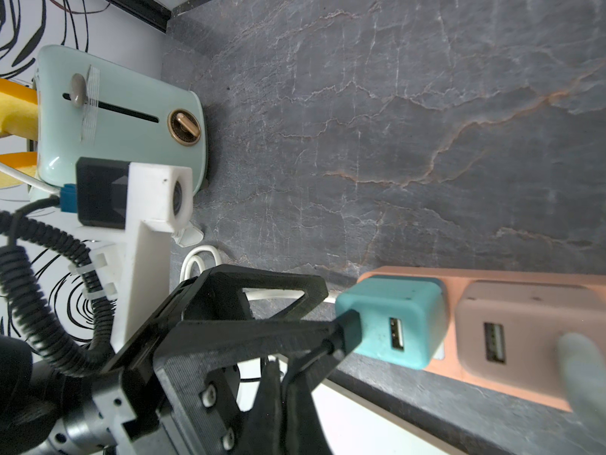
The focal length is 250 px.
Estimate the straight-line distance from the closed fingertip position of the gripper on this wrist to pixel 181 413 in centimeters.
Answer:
4.3

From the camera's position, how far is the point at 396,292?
11.5cm

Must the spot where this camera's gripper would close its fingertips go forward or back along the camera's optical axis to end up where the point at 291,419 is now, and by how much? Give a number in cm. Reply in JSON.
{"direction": "back", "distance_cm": 2.9}

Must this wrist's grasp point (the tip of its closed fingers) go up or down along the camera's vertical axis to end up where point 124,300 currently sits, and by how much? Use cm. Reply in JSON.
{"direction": "up", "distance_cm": 1.8}

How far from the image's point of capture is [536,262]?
14.3 centimetres

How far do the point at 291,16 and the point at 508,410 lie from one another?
323 mm

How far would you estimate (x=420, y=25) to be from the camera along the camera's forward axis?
17.6cm

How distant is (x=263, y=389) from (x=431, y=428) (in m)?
0.153

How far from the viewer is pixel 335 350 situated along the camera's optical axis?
0.117 metres

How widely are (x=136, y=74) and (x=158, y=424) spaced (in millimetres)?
303

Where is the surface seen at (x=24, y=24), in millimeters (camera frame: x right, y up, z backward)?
(-415, 282, -343)

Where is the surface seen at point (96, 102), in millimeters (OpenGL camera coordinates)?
(-190, 107, -217)

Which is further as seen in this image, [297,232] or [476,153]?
[297,232]

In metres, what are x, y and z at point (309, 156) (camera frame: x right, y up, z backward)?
(0.005, 0.060, -0.231)

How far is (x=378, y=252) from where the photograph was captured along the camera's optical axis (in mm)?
192

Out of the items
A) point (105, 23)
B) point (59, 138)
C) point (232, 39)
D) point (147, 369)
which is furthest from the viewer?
point (105, 23)

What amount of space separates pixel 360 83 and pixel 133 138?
0.721ft

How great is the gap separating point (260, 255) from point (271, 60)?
190 millimetres

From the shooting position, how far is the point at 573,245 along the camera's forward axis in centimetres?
13.5

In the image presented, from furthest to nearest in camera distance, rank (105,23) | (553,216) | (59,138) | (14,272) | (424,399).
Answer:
(105,23) > (59,138) > (424,399) > (553,216) > (14,272)

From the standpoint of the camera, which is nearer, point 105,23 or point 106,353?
point 106,353

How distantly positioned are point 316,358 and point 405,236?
10.4cm

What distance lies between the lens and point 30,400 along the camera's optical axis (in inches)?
4.48

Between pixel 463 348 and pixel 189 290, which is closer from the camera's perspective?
pixel 463 348

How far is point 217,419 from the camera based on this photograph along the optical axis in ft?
0.335

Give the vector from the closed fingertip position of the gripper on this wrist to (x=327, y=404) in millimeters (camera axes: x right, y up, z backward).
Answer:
(26, -78, -106)

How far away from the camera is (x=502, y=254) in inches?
5.93
